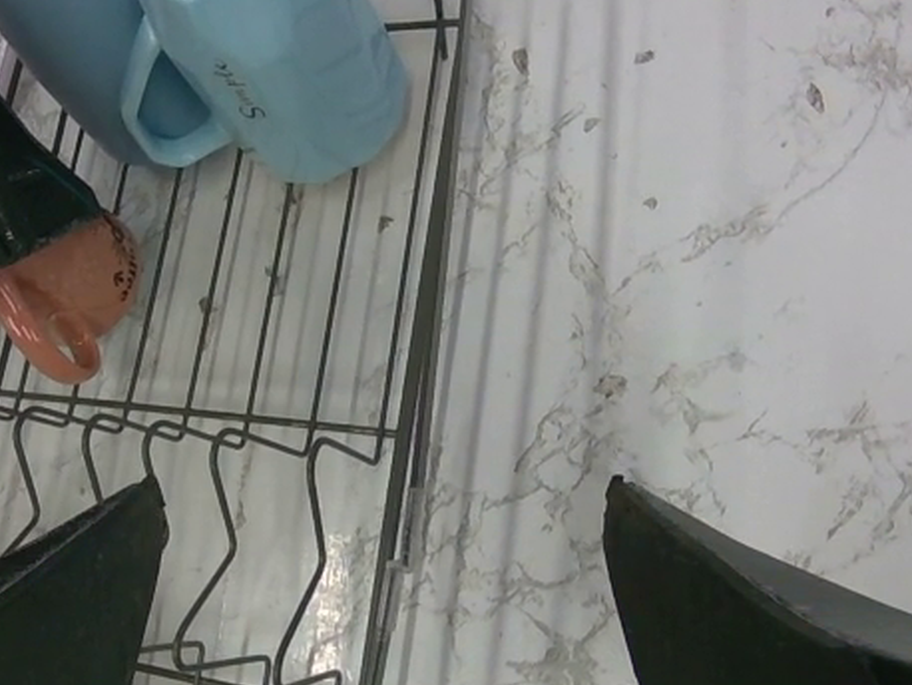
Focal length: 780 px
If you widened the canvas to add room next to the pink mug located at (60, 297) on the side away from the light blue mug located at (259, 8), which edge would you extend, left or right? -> left
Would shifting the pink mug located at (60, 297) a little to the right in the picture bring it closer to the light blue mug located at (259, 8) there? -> yes
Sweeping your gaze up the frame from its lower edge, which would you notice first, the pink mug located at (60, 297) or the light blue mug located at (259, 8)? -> the pink mug
